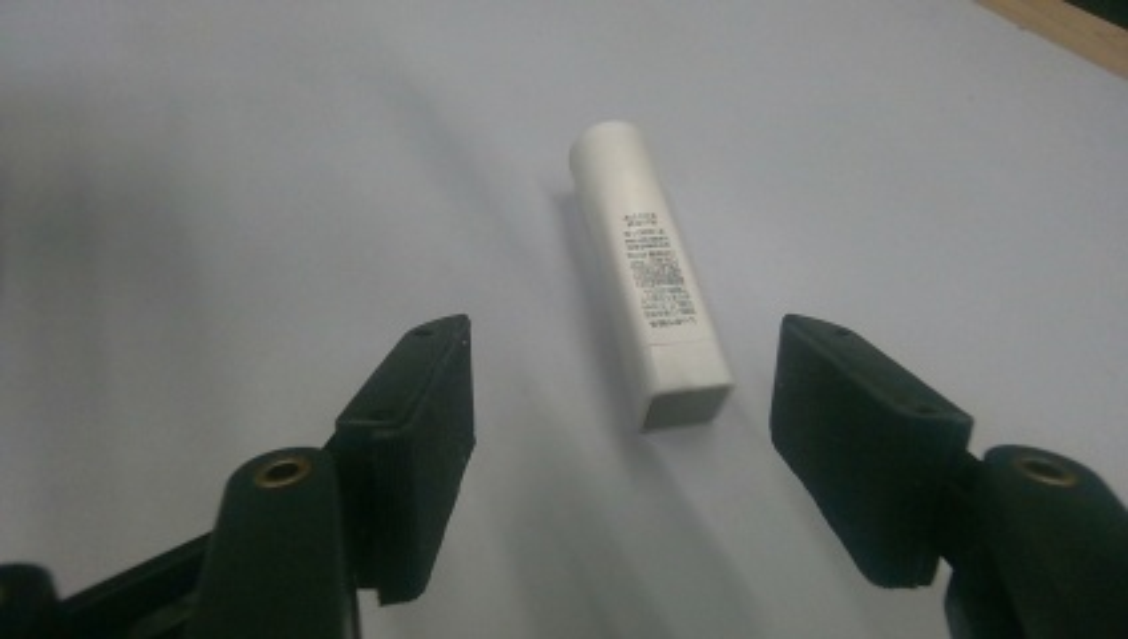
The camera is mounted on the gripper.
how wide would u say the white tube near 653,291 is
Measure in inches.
0.8 inches.
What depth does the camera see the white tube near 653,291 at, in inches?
5.4 inches.
